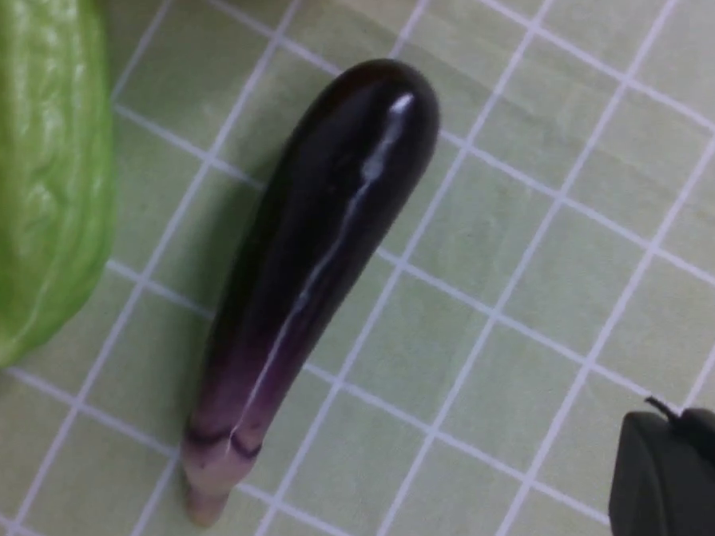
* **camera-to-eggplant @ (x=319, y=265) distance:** 225 millimeters.
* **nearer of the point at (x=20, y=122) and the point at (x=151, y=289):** The point at (x=20, y=122).
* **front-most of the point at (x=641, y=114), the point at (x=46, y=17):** The point at (x=46, y=17).
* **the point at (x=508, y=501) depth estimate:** 259 millimeters.
